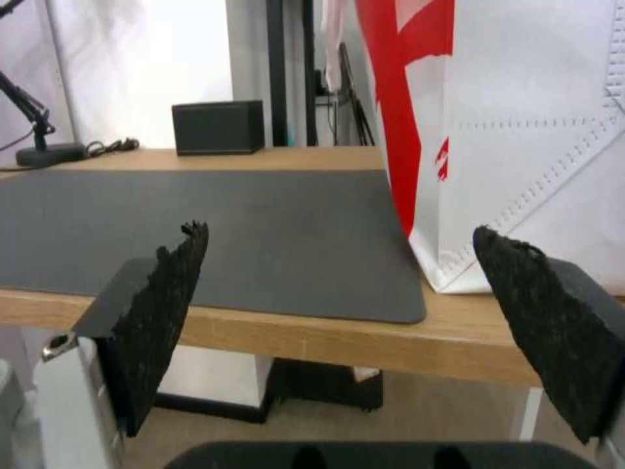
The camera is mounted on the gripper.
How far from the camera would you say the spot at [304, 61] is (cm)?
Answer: around 143.0 centimetres
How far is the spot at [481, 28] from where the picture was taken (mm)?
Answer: around 197 millimetres
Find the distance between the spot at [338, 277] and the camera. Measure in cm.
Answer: around 26.0 centimetres
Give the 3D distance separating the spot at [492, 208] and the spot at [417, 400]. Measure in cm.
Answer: around 120.7 centimetres
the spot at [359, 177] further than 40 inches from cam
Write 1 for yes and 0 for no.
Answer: 0
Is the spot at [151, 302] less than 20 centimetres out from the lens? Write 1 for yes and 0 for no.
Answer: 1
